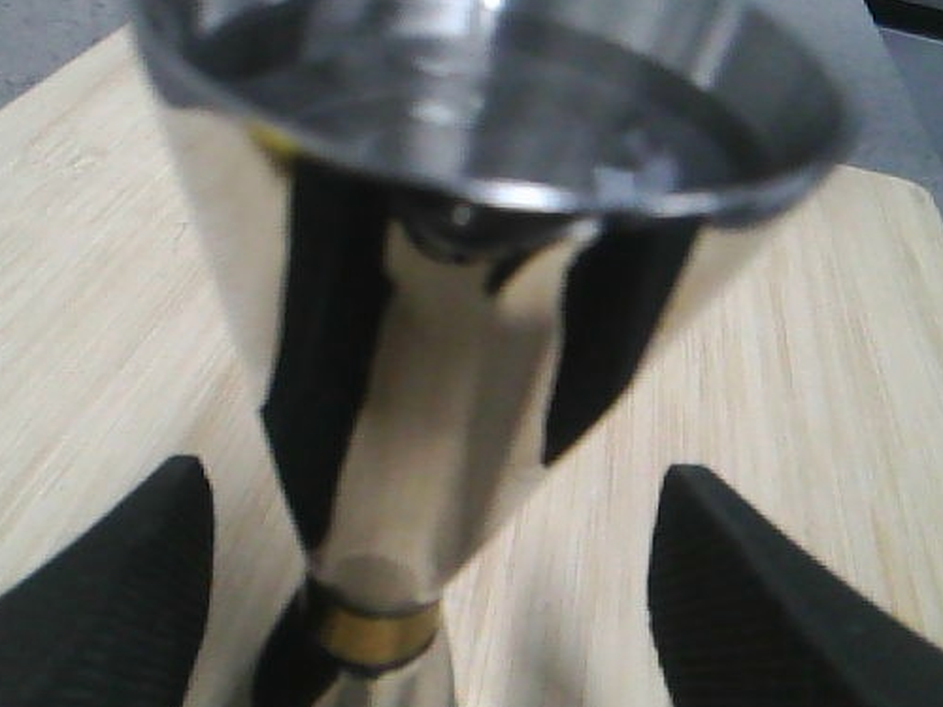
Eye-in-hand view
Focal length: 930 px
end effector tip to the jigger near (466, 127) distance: 51 millimetres
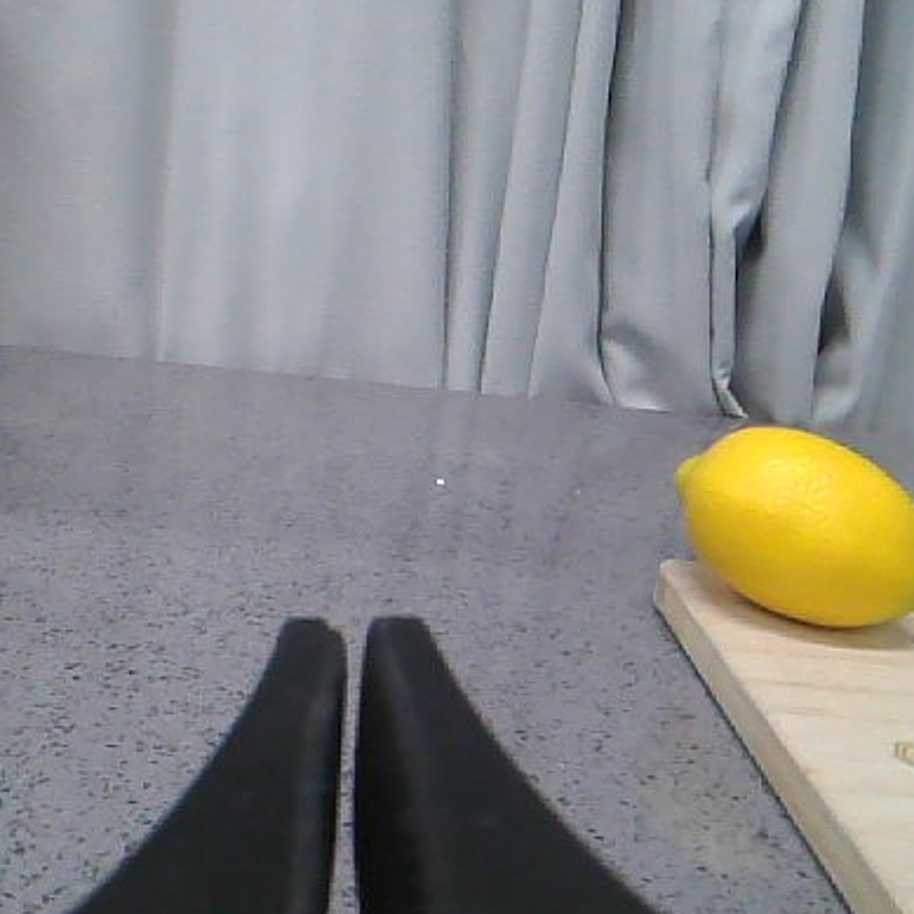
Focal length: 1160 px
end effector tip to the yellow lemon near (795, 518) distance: 311 millimetres
